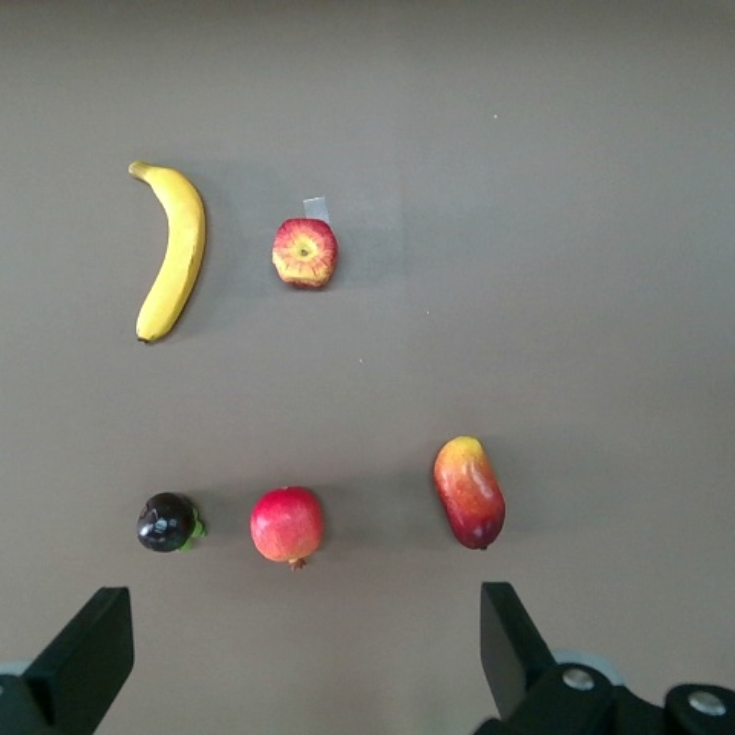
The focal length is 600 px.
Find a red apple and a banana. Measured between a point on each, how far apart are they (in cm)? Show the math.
Red apple: pixel (303, 251), depth ≈ 58.9 cm
Banana: pixel (170, 290), depth ≈ 62.3 cm
Difference in the image plane ≈ 14.6 cm
Depth difference = 62.3 - 58.9 = 3.4 cm
Distance = √(difference in the image plane² + depth difference²) = √(14.6² + 3.4²) = 15.0 cm
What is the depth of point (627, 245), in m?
0.636
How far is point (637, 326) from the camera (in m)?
0.644
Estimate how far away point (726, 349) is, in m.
0.645
